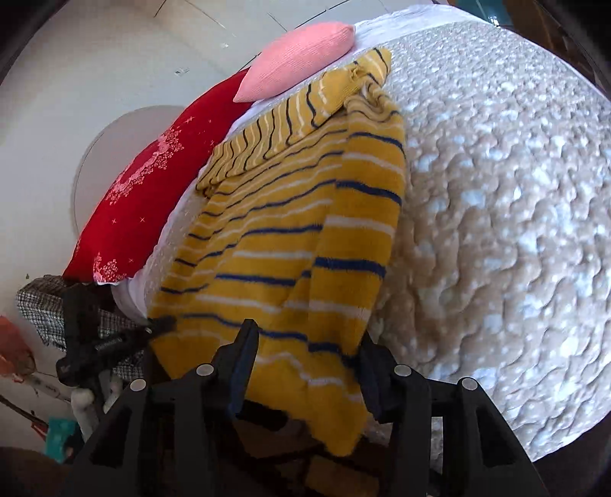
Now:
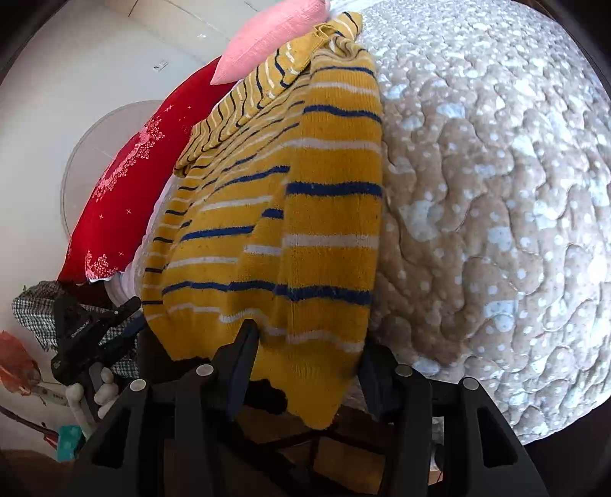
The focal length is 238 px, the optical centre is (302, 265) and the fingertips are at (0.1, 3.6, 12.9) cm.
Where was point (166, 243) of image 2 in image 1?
[186, 265]
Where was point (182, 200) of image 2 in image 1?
[204, 226]
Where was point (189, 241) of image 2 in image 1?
[223, 281]
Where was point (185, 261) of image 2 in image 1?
[216, 298]
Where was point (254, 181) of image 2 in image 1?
[292, 234]
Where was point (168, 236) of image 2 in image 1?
[188, 259]
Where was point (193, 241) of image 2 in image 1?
[227, 282]
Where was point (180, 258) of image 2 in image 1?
[211, 294]
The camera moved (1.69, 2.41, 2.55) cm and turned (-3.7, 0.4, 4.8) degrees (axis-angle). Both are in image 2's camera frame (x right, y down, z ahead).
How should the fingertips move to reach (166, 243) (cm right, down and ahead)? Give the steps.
Same point in image 1: (186, 265)
Lens distortion: too large to triangulate
Depth by eye: about 25.9 cm
Right of the camera: about -16.8 cm
Down from the camera: about -2.7 cm
Offset = (right, down, depth) - fingertips = (-16.8, -2.7, 25.9) - (0.1, 3.6, 12.9) = (-16.9, -6.3, 13.0) cm
Would the fingertips close on that exact spot? no
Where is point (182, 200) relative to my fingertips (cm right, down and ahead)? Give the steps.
Same point in image 1: (204, 226)
Lens distortion: too large to triangulate
Depth by eye: about 28.1 cm
Right of the camera: about -16.0 cm
Down from the camera: about -8.6 cm
Offset = (right, down, depth) - fingertips = (-16.0, -8.6, 28.1) - (0.1, 3.6, 12.9) = (-16.1, -12.2, 15.2) cm
Would the fingertips close on that exact spot? no
